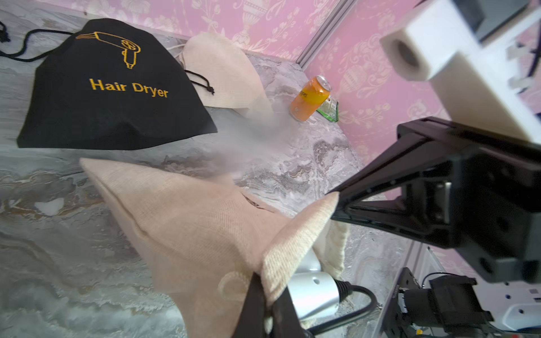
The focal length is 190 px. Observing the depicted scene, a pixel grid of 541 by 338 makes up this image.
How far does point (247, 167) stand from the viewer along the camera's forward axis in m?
0.38

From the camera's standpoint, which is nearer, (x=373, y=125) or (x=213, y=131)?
(x=213, y=131)

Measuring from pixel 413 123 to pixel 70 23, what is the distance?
1.679ft

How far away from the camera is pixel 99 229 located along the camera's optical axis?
8.52 inches

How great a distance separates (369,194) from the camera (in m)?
0.13

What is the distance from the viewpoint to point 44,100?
7.44 inches

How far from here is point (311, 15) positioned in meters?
0.65

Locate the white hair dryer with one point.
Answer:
[313,292]

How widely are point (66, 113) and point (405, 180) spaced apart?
1.011 ft

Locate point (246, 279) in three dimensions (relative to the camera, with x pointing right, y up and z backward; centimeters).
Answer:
(-0.9, -4.5, -8.1)

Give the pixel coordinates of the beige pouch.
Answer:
[204, 234]

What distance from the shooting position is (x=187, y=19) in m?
0.46

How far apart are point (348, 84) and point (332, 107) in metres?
0.12

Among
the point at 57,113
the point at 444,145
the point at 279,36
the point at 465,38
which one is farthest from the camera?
the point at 279,36

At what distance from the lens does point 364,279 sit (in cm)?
40.9

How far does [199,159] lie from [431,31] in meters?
0.31

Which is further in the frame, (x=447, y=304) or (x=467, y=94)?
(x=447, y=304)

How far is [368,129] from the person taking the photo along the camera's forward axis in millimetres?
703

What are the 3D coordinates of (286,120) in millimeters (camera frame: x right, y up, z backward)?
(51, 118, -530)
